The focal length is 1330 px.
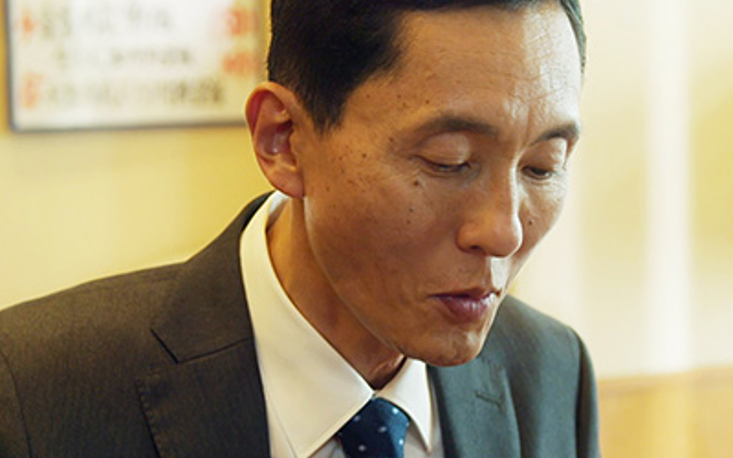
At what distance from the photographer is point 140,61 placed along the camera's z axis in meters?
3.14

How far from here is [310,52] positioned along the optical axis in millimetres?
1375

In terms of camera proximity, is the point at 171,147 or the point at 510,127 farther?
the point at 171,147

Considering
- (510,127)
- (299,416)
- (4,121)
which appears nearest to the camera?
(510,127)

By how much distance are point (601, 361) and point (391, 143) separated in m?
1.96

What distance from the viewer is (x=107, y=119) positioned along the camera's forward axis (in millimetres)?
3115

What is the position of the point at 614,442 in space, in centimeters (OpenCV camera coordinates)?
(60, 52, 320)

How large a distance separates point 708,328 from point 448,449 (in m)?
1.88

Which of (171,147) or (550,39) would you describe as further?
(171,147)

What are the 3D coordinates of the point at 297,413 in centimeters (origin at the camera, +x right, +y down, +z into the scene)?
(-8, 21, 150)

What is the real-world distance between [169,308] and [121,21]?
1.70 m

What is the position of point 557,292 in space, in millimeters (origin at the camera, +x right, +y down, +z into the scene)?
(443, 146, 3063)

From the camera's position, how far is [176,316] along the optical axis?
155 cm

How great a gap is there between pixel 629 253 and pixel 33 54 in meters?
1.47

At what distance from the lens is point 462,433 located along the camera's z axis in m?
1.60

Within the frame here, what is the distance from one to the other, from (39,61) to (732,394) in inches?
74.2

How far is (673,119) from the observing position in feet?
10.6

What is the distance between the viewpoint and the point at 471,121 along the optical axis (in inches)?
49.9

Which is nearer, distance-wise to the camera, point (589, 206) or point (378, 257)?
point (378, 257)

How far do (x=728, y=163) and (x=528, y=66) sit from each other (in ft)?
7.05

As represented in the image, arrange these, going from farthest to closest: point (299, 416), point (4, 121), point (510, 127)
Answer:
point (4, 121) > point (299, 416) > point (510, 127)

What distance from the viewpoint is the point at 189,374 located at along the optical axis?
1.50 metres

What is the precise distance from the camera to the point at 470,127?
1272mm
